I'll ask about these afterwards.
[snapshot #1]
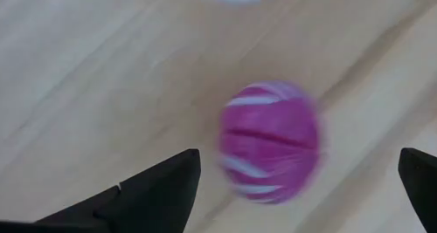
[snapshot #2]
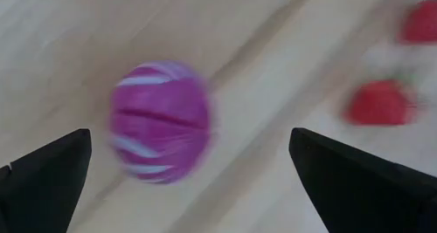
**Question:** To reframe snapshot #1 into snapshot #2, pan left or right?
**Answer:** Right

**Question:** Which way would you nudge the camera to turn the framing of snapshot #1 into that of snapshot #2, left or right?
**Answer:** Right

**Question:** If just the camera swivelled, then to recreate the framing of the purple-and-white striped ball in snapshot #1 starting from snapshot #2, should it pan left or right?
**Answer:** Left

